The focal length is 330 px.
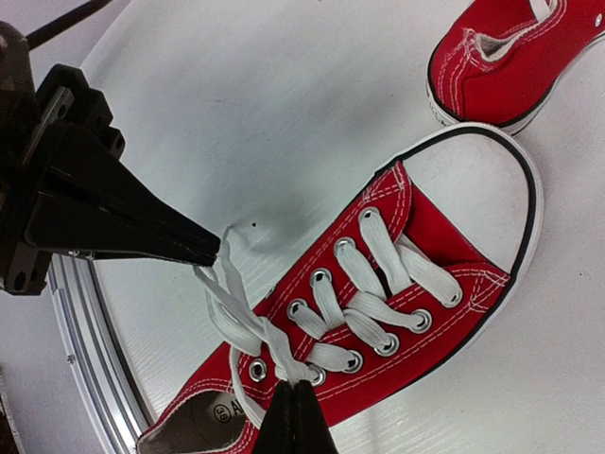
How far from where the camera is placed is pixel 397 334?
0.394ft

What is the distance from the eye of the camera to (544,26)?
0.290 ft

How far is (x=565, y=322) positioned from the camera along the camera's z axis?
122mm

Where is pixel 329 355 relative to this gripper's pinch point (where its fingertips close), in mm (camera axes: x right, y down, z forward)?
(11, 0, 29)

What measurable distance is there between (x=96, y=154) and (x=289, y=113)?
0.137 metres

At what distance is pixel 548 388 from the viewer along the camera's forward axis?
0.120 metres

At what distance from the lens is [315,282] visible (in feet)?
0.433

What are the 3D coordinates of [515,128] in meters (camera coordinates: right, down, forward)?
(0.109, -0.049, 0.131)

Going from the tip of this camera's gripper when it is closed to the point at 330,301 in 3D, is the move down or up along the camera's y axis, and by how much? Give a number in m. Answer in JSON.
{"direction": "up", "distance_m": 0.022}

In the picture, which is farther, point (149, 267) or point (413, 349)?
point (149, 267)

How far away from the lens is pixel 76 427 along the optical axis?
277mm

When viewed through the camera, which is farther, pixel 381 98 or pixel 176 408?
pixel 381 98

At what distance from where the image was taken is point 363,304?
0.410 ft

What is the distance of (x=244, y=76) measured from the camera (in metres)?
0.237

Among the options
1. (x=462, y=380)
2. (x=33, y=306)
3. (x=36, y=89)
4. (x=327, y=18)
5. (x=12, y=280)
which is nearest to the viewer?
(x=12, y=280)

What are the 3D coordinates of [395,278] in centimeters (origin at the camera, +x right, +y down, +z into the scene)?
(3.9, 2.0, 12.4)

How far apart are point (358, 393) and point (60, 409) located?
405 millimetres

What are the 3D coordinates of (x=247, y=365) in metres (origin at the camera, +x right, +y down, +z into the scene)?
(-0.021, 0.058, 0.129)

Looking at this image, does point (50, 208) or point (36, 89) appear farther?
point (36, 89)

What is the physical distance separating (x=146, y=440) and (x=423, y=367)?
0.151 meters

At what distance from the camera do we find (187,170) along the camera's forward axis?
248mm

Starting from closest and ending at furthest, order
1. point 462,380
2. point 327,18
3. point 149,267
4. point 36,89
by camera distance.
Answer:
1. point 462,380
2. point 327,18
3. point 149,267
4. point 36,89

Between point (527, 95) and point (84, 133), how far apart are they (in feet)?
0.622

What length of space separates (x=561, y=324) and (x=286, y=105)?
0.216 m

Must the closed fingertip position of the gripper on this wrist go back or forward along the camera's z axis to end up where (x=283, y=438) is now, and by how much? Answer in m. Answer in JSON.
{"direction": "back", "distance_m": 0.030}

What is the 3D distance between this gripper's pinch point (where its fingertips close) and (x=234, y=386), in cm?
4.5

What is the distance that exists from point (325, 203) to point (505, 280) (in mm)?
110
